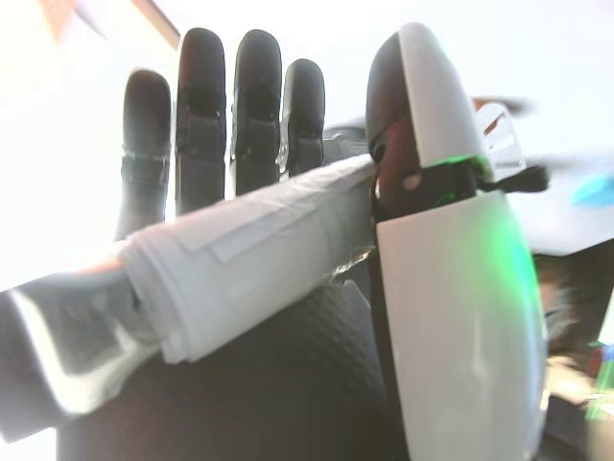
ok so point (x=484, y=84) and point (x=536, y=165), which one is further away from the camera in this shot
point (x=536, y=165)

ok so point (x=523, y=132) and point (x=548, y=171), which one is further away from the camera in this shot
point (x=548, y=171)

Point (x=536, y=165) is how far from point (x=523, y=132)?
2.6 inches

